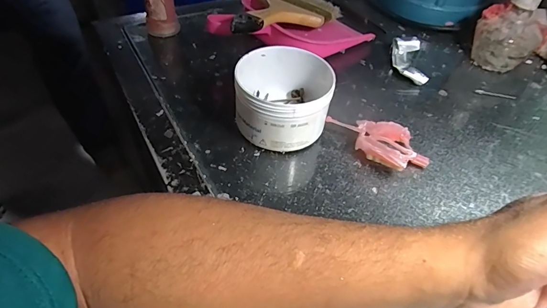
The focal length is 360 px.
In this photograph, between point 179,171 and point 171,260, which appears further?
point 179,171

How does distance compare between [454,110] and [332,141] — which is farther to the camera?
[454,110]

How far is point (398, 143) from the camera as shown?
1.154 feet

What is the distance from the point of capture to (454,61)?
0.488 m

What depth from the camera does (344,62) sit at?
0.468 metres

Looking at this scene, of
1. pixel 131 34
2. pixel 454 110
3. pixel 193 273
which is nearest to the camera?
pixel 193 273

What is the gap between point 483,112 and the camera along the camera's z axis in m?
0.414

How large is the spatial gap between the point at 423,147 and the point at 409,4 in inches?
10.84

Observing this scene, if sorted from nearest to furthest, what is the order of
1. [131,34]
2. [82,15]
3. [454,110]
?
[454,110] < [131,34] < [82,15]

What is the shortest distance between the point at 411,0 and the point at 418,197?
34.2cm

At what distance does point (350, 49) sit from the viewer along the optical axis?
1.609ft

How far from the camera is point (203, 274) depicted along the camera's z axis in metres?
0.199

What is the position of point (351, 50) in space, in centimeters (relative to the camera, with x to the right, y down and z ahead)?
(10.6, -14.0, 49.0)

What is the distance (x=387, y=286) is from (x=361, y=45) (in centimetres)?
37.7

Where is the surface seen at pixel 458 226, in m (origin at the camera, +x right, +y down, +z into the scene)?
(0.109, 0.043, 0.212)

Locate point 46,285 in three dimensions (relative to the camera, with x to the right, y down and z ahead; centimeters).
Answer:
(-11.5, 6.7, 18.4)

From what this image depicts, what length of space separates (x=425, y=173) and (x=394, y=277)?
169 mm

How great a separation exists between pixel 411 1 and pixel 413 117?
9.10 inches

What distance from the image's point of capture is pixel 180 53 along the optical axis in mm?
453

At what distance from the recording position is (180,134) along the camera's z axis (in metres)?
0.358

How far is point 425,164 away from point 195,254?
0.780 feet

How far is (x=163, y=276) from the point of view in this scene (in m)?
0.198

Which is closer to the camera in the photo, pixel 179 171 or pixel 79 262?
pixel 79 262
